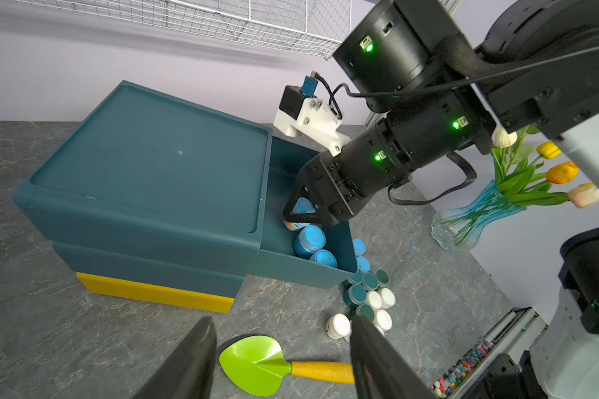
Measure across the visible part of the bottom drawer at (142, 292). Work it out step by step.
Actual span ~ 20.3 cm
Endpoints: (81, 282), (231, 307)
Span in pixels = sqrt((231 - 81)**2 + (307 - 282)**2) = 152 px
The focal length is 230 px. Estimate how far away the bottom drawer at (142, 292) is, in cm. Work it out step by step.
Depth = focal length * actual span / span in pixels = 230 * 20.3 / 152 = 30.7 cm
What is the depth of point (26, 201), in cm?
18.4
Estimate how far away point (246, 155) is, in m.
0.293
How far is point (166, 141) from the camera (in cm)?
26.4
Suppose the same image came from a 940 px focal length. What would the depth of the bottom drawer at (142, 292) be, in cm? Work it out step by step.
Depth = focal length * actual span / span in pixels = 940 * 20.3 / 152 = 125.5 cm
